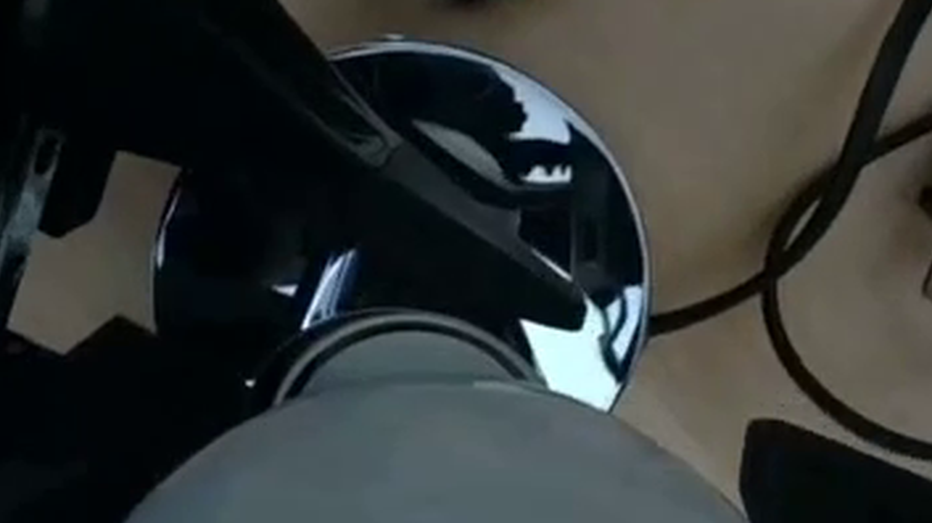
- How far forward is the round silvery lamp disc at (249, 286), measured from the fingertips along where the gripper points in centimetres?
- Approx. 5.7 cm
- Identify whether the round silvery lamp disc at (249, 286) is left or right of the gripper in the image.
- Left
